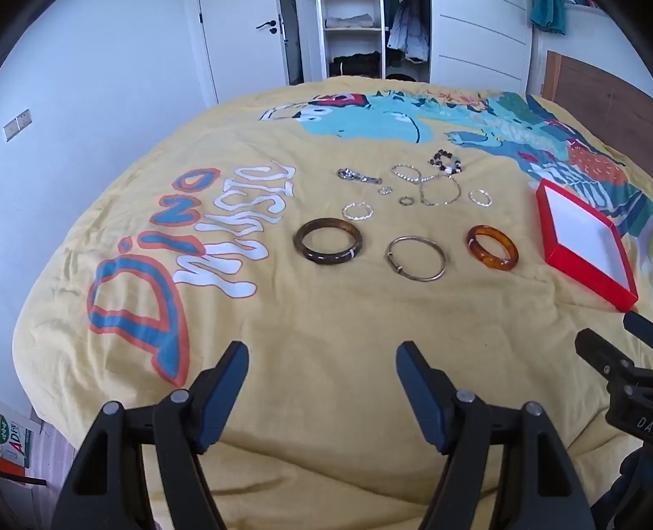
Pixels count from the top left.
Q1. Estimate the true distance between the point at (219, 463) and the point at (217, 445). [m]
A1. 0.017 meters

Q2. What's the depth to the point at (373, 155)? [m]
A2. 0.434 meters

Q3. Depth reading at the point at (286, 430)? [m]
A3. 0.157 meters

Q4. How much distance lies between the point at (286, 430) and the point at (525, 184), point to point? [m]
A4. 0.550 meters

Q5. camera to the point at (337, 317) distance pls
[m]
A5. 0.224 meters

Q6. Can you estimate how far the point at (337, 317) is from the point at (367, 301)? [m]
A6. 0.032 meters

